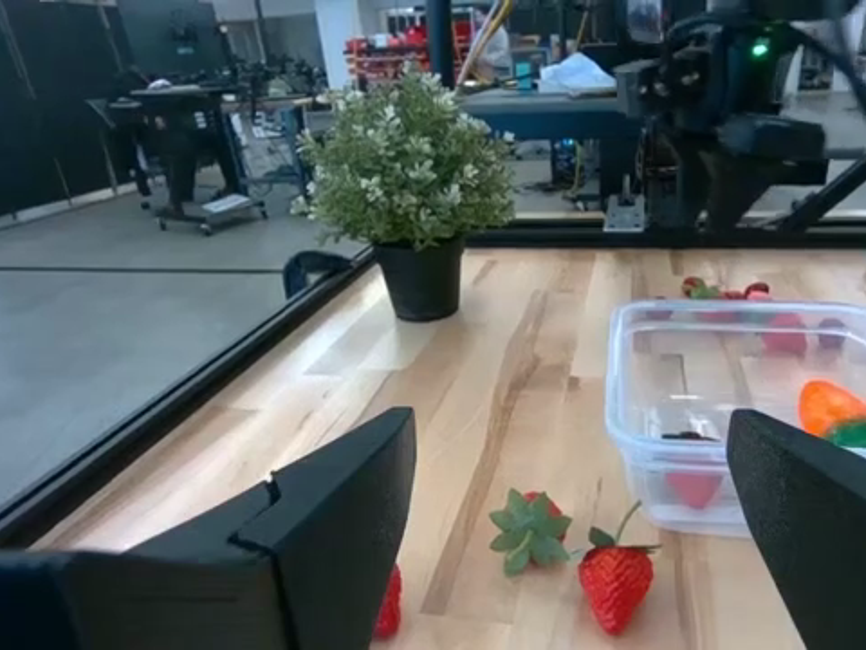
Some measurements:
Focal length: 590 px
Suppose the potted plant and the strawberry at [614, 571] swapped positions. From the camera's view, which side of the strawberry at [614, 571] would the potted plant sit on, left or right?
right
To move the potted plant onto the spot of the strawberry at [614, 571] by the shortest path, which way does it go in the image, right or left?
right
